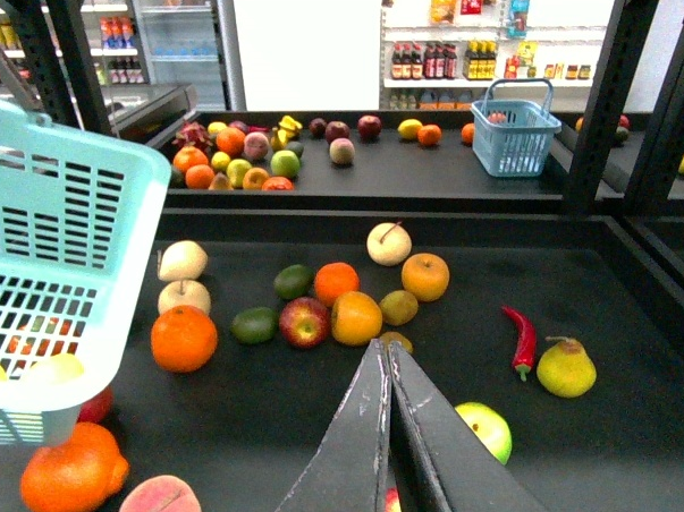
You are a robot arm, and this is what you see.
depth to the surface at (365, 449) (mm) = 67
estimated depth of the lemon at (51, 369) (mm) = 432
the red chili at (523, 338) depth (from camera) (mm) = 699
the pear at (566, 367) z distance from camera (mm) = 604
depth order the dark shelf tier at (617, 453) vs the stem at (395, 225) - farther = stem
